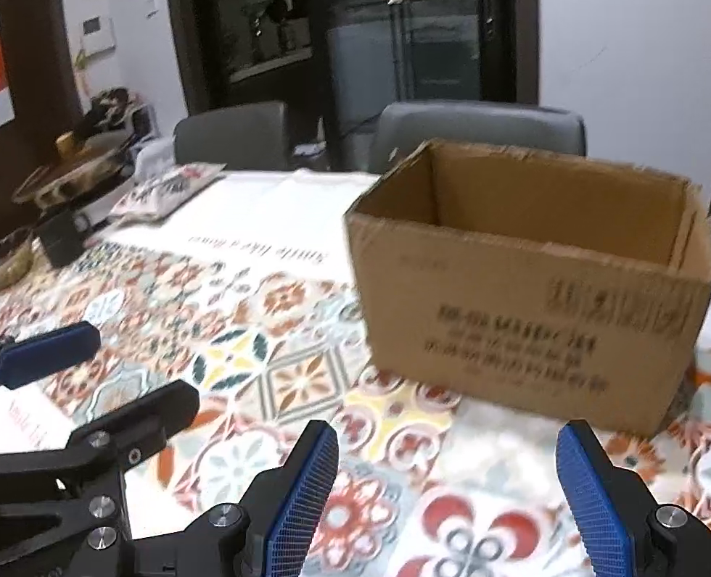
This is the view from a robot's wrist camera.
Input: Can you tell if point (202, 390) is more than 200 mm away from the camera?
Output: Yes.
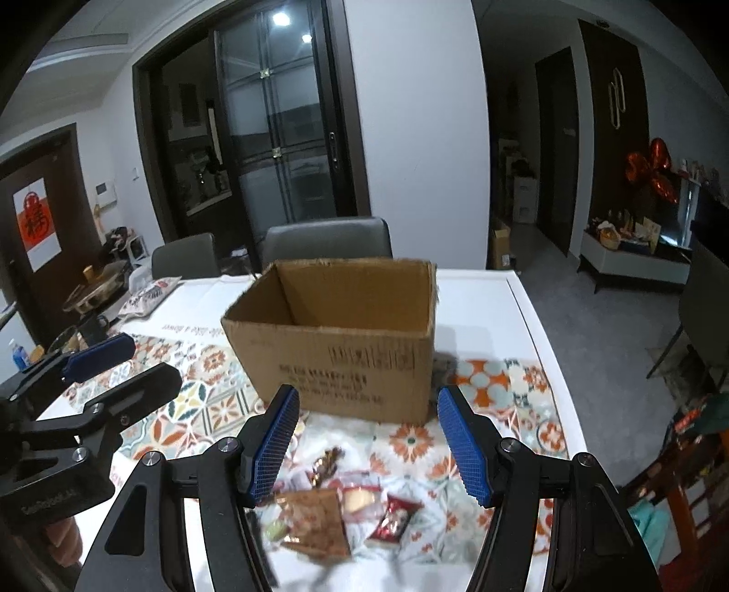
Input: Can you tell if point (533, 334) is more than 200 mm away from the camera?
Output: Yes.
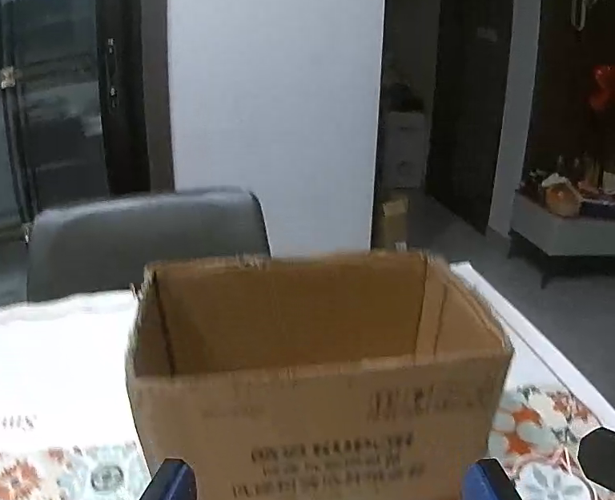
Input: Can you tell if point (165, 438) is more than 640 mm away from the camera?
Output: No.
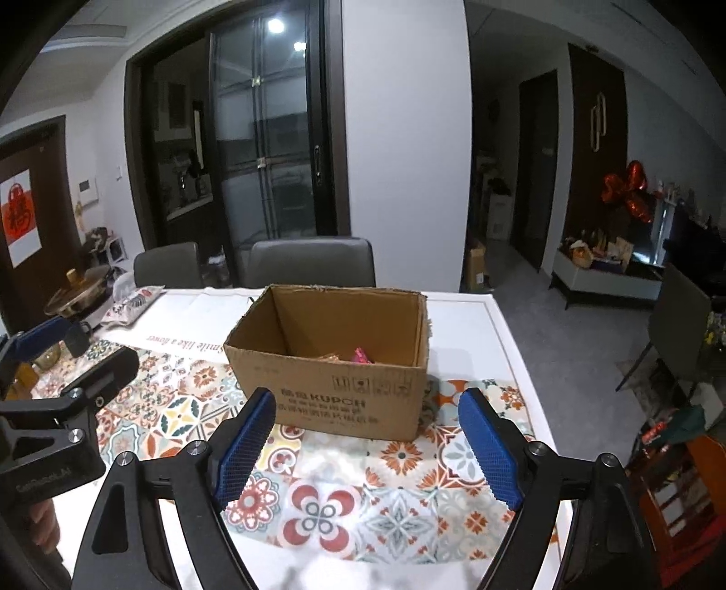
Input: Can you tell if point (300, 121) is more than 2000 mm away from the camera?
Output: No.
